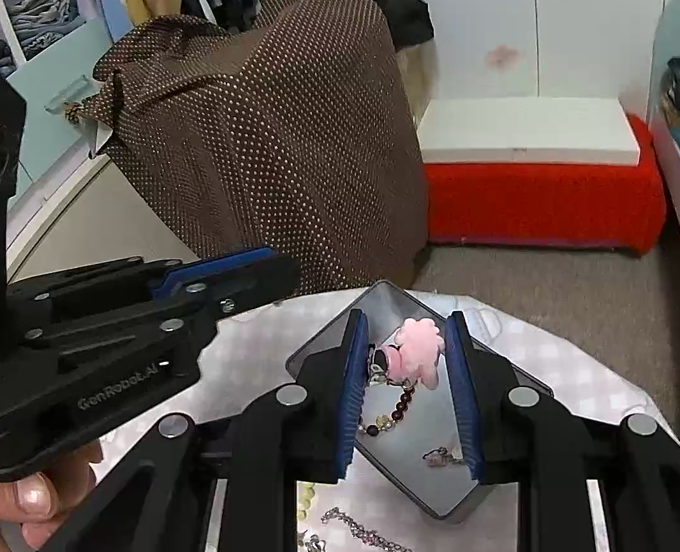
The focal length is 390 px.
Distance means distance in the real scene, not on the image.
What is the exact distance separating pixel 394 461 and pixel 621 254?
113.6 cm

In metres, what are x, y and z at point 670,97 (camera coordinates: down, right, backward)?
(-0.458, 0.869, -0.690)

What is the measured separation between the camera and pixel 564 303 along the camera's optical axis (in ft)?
3.26

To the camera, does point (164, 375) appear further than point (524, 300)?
No

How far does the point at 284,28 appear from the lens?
1.932 feet

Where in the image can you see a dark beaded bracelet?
(399, 409)

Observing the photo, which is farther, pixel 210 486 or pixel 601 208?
pixel 601 208

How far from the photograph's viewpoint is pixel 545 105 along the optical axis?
0.98m

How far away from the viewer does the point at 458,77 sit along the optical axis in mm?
1091

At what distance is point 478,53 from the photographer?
1.00 meters

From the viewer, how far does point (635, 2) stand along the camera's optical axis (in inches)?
25.52

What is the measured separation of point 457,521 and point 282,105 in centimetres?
60.0

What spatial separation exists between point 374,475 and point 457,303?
0.16 meters

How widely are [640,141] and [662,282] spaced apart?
17.05 inches

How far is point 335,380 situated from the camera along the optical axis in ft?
0.28

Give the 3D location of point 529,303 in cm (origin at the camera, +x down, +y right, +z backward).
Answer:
(9.1, 53.7, -103.9)

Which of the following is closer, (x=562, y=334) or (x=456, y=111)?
(x=562, y=334)

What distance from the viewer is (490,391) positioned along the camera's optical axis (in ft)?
0.25
